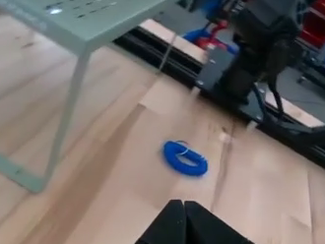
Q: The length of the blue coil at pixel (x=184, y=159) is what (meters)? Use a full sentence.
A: Judging from the image, the blue coil at pixel (x=184, y=159) is about 0.06 meters long.
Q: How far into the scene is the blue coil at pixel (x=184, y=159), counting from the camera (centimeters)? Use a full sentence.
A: From the viewpoint of this photo, the blue coil at pixel (x=184, y=159) is 39 centimeters away.
